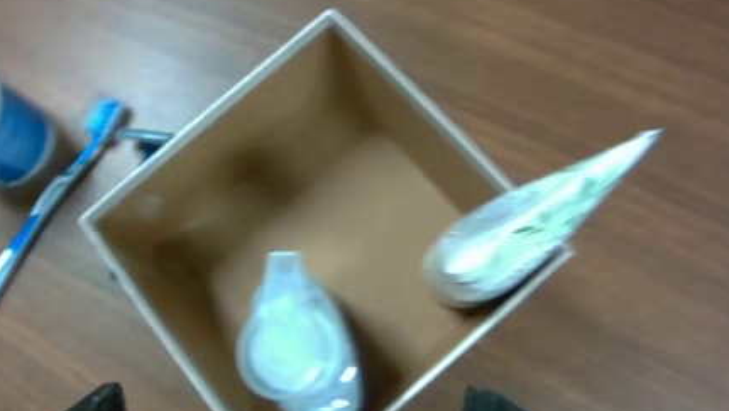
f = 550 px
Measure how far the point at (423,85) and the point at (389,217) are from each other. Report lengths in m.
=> 0.102
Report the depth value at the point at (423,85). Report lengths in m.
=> 0.410
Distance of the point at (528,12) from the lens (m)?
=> 0.420
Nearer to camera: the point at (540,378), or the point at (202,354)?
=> point at (202,354)
